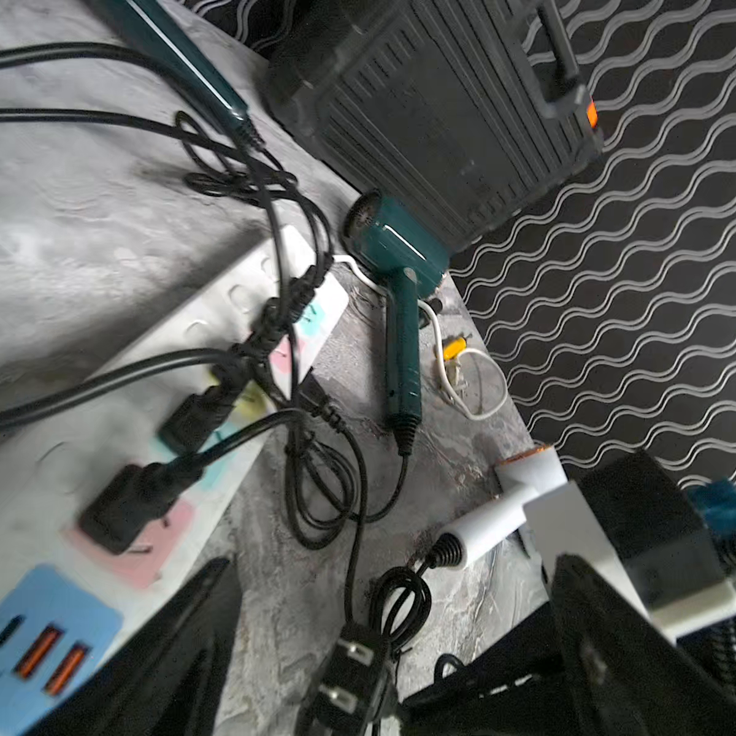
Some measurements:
Can I get the width of the black plug located at <144, 492>? A rough figure will do.
Answer: 24 mm
What's the range from the camera to the black plug located at <144, 492>? A rough figure will do.
Answer: 144 mm
